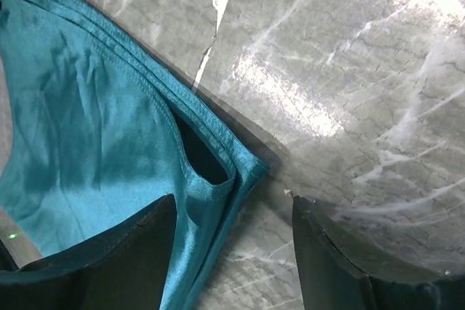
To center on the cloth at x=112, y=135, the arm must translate left.
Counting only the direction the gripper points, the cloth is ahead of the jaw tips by 3.0 inches.
